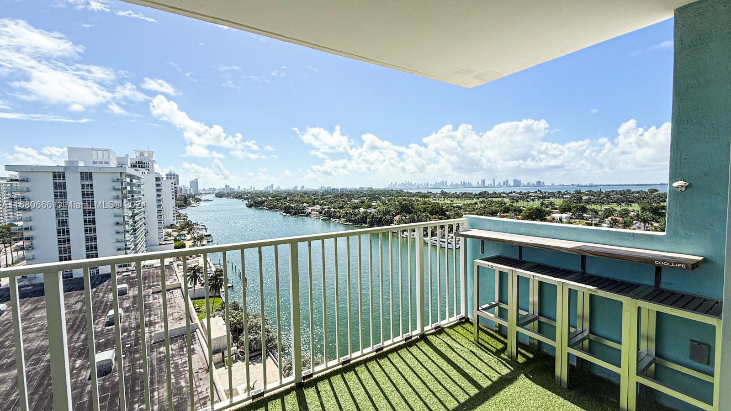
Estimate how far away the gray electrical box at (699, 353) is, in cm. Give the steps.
Edge pixels: (699, 341), (699, 363)
Real size ~ 12.7 cm
Size in the image = 363 - 341 = 22 px
Focal length ~ 290 px
Distance from the camera = focal length * real size / size in the image = 290 * 12.7 / 22 = 167.4 cm
